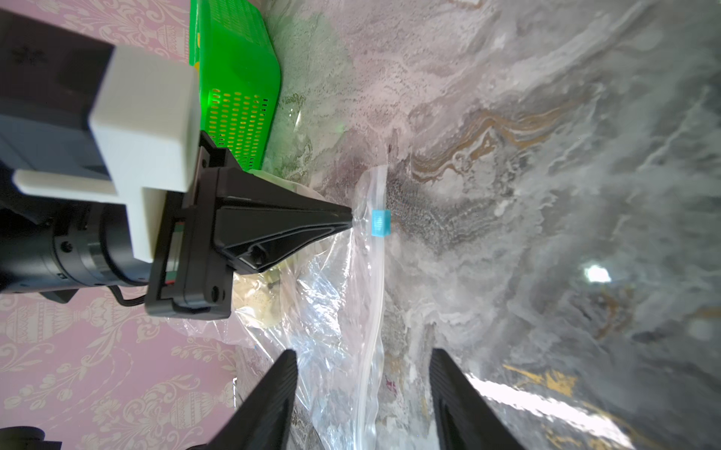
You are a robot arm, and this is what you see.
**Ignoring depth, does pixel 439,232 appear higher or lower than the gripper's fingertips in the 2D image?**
higher

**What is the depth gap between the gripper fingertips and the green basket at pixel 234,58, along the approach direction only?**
around 11.0 in

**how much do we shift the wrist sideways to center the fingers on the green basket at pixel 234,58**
left: 6.0 in

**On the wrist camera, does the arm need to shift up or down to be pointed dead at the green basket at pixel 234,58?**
up

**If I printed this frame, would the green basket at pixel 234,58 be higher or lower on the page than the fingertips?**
higher

